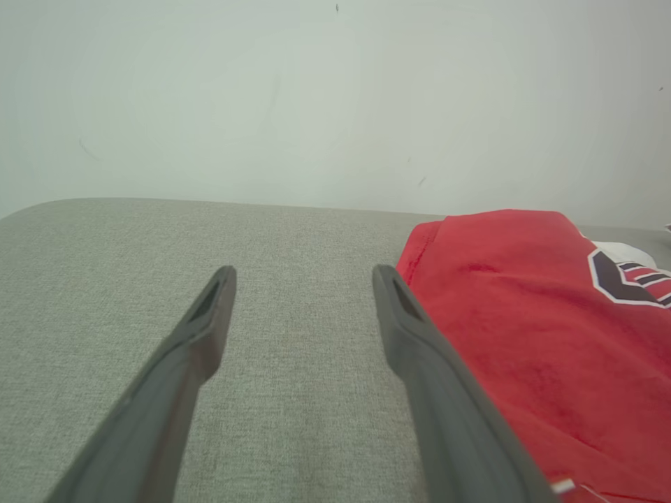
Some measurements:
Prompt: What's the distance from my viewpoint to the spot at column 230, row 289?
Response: 3.8 in

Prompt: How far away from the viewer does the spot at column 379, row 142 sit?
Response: 23.6 in

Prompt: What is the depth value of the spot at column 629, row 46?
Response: 23.0 in

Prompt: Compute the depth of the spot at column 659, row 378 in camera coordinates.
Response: 7.7 in

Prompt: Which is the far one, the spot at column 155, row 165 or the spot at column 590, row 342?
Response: The spot at column 155, row 165

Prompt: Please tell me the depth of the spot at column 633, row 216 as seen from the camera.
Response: 28.9 in

